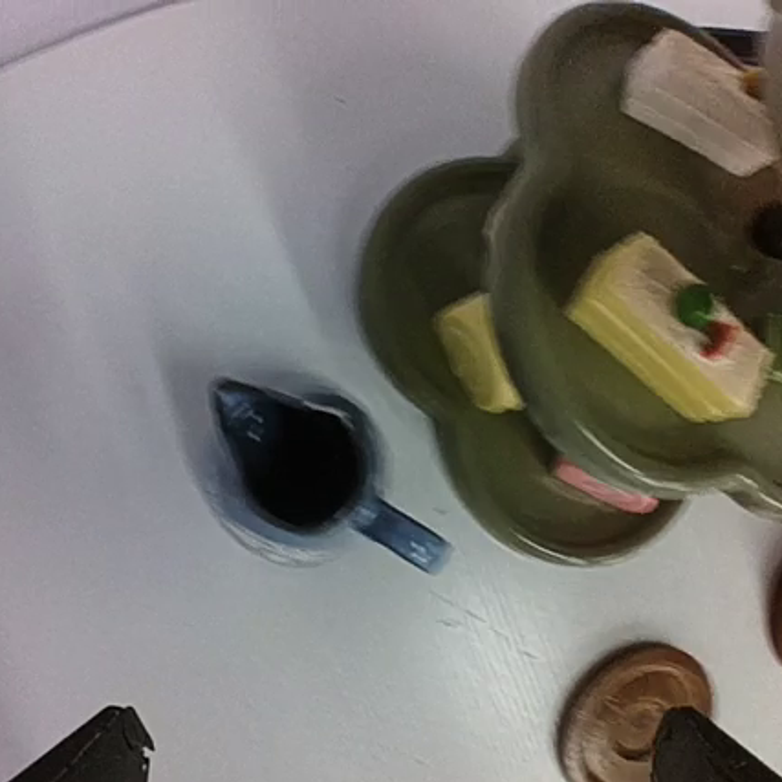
Tell me whether the small blue jug is left or right of the stand at (418, 275) in the image. Answer: Left.
Which is it in the photo: is the small blue jug up or down from the stand at (418, 275)? Answer: Down.
Does the claw lie to the right of the bare coaster at (632, 720) here? Answer yes or no. Answer: No.
Suppose the gripper extends 10 centimetres forward. Do the fingertips end up short of the point level with the bare coaster at (632, 720)? Answer yes or no. Answer: Yes.
